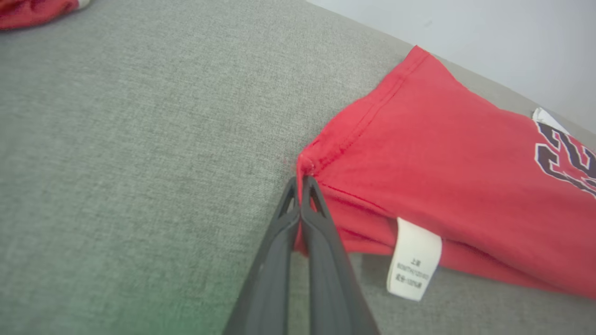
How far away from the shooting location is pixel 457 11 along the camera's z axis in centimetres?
41.3

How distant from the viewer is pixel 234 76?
5.84 inches

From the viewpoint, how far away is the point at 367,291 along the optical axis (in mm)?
108

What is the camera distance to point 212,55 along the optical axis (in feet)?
0.502

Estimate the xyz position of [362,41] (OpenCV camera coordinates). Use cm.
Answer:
(6.9, -14.8, 23.8)

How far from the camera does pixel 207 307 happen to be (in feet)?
0.290

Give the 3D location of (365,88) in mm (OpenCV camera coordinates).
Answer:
(55, -75, 185)

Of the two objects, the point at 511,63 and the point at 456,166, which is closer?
the point at 456,166

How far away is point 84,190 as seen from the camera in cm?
9.3

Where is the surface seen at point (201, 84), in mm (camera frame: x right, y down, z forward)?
(-60, -58, 137)

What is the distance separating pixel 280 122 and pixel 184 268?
94 millimetres

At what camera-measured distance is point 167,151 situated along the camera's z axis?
11.1 cm

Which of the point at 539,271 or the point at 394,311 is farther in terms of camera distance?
the point at 539,271

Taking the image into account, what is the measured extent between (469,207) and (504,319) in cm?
6.8

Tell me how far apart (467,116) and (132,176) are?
259 mm

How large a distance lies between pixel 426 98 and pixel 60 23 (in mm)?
282

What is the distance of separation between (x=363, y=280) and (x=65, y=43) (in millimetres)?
220

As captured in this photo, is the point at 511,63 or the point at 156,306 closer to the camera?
the point at 156,306

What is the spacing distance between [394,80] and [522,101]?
253mm

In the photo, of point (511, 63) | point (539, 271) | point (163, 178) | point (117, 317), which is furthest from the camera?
point (511, 63)

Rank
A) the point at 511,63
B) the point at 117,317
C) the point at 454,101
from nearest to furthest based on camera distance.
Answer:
the point at 117,317 → the point at 454,101 → the point at 511,63

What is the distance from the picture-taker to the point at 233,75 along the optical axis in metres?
0.148

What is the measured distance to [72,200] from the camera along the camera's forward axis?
3.55 inches
